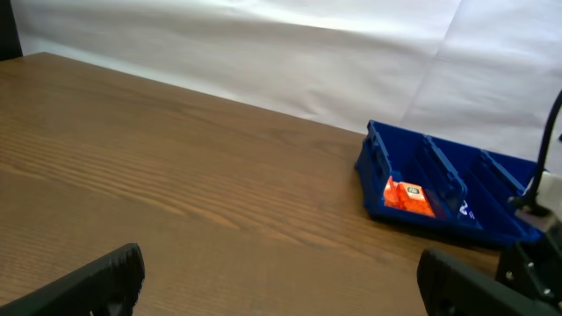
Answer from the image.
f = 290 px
Query: In this picture, how far from the camera is the orange box seen at 413,198?
1: 38.6 cm
2: 355.3 cm
3: 169.5 cm
4: 80.8 cm
Result: 1: 38.6 cm
Query: Sideways move to line up with the orange box seen at 413,198, please.
1: right: 17.2 cm
2: left: 17.2 cm
Result: 1: right: 17.2 cm
